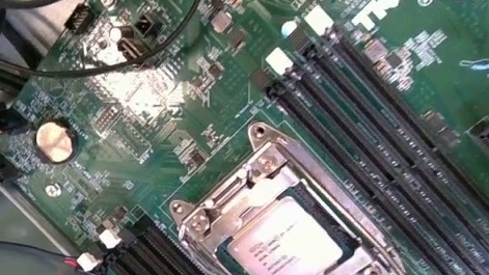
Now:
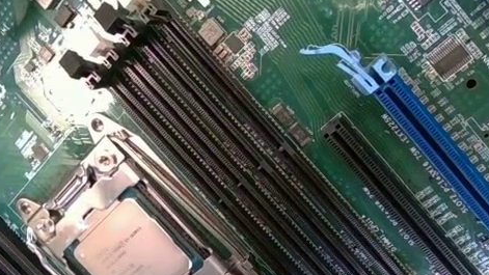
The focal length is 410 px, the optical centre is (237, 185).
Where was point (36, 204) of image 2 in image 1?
[191, 205]
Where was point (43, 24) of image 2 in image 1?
[213, 45]
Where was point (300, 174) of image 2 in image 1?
[449, 170]
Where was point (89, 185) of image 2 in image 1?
[248, 186]
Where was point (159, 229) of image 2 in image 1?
[314, 224]
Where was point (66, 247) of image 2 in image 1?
[221, 243]
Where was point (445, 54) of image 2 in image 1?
out of view
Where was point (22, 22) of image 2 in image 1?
[193, 44]
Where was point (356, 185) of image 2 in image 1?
out of view
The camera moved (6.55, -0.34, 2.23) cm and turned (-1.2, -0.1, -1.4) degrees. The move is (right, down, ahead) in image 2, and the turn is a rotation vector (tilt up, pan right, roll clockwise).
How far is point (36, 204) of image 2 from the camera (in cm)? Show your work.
Same point in image 1: (191, 205)
Lens distortion: small
Without the rotation = (191, 205) rotated by (1.2, 0.1, 1.4) degrees = (191, 195)
Shift in x = 191 - 36 = 155 px
Pixels from centre = 191 - 237 = -46 px
Depth = (focal length * move right - pixels from centre * move ahead) / shift = (410 * 6.55 - (-46) * 2.23) / 155 = (2685.5 - (-102.58)) / 155 = 2788.08 / 155 = 18.0 cm
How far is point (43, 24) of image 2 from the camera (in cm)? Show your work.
Same point in image 1: (213, 45)
Lens distortion: small
Without the rotation = (213, 45) rotated by (1.2, 0.1, 1.4) degrees = (217, 35)
Shift in x = 217 - 43 = 174 px
Pixels from centre = 217 - 237 = -20 px
Depth = (focal length * move right - pixels from centre * move ahead) / shift = (410 * 6.55 - (-20) * 2.23) / 174 = (2685.5 - (-44.6)) / 174 = 2730.1 / 174 = 15.7 cm
